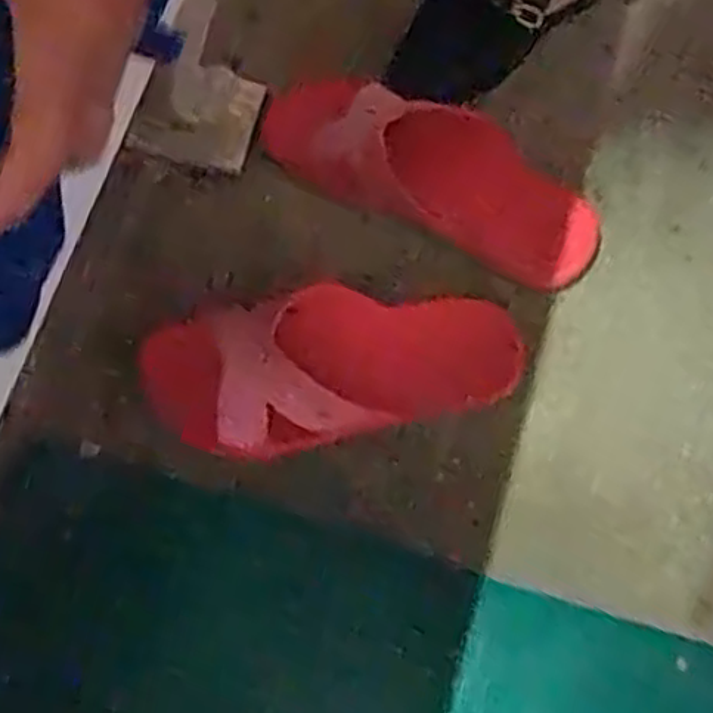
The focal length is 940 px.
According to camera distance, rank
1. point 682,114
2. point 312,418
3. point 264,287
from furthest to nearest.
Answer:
1. point 682,114
2. point 264,287
3. point 312,418

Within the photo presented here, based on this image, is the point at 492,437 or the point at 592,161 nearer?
the point at 492,437

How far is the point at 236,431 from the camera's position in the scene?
1.993 ft

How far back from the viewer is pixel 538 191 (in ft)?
2.277

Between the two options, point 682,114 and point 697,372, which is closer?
point 697,372

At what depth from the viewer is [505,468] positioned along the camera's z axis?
0.638m

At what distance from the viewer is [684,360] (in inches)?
25.85

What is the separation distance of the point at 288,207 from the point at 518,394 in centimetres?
21.4

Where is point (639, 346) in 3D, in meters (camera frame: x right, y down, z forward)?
(0.198, -0.007, 0.660)

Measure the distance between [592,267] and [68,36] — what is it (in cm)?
46.8

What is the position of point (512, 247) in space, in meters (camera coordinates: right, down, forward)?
(0.114, -0.080, 0.685)

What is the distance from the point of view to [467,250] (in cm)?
68.6

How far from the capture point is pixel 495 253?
0.686m

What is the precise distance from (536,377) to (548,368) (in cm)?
1.0

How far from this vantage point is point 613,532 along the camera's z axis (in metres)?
0.617

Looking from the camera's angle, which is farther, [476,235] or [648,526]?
[476,235]

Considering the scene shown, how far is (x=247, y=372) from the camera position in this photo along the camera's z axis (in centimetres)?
61.1

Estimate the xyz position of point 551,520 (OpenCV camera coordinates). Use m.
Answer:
(0.127, 0.107, 0.620)

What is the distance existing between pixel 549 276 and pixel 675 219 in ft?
0.343

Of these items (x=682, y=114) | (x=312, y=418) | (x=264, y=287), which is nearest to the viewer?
(x=312, y=418)

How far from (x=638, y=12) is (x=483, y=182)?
0.723 ft

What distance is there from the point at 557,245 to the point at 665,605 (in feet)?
0.837

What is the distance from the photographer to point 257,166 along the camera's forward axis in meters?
0.699
